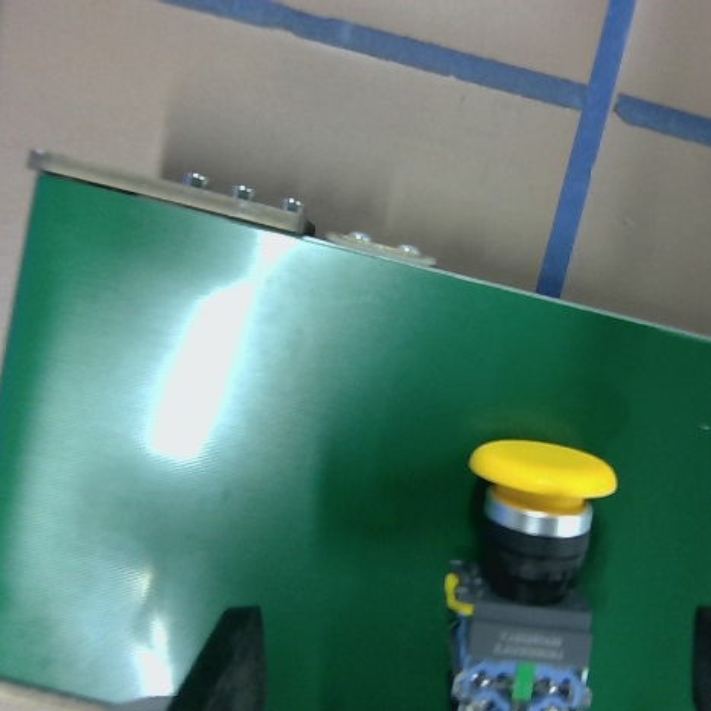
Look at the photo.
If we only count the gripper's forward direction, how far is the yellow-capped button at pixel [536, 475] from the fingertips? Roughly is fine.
0.04 m
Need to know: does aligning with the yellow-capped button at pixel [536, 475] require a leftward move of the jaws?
no
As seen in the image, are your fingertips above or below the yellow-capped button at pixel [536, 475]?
below
